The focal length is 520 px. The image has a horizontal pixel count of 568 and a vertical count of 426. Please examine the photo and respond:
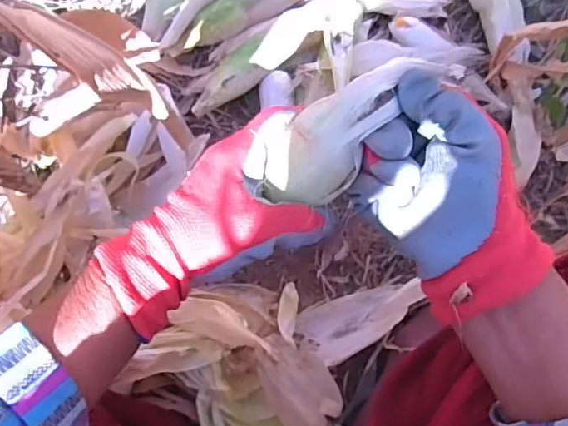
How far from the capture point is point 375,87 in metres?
0.27

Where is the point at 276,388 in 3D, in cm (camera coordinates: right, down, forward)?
(-0.8, 19.1, 57.6)

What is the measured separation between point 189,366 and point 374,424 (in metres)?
0.22

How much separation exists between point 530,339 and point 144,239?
0.21 meters

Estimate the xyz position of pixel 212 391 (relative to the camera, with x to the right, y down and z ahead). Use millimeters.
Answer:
(-78, 194, 573)

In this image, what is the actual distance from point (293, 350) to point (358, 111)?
1.299ft

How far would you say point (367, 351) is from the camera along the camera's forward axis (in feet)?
2.27

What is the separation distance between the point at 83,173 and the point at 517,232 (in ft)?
1.66

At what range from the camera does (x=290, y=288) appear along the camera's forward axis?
2.292 feet

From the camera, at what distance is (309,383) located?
0.62m

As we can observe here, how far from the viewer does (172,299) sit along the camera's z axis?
0.979 feet

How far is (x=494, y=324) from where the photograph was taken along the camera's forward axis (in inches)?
11.23

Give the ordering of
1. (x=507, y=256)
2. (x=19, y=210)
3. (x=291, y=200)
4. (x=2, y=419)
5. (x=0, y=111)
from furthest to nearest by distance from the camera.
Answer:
1. (x=0, y=111)
2. (x=19, y=210)
3. (x=291, y=200)
4. (x=507, y=256)
5. (x=2, y=419)

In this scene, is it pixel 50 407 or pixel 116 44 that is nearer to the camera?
pixel 50 407

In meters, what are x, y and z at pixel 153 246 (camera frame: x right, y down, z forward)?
(-0.071, 0.018, 0.285)

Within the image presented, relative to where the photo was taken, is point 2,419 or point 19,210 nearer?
point 2,419

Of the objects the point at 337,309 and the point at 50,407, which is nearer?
the point at 50,407

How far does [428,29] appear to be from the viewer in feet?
2.44

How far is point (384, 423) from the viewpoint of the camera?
58.0cm

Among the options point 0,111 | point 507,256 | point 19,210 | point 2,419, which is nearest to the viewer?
point 2,419

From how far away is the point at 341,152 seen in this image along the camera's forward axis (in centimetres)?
28.5

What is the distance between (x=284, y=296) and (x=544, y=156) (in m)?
0.45

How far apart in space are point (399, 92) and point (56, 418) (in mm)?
237
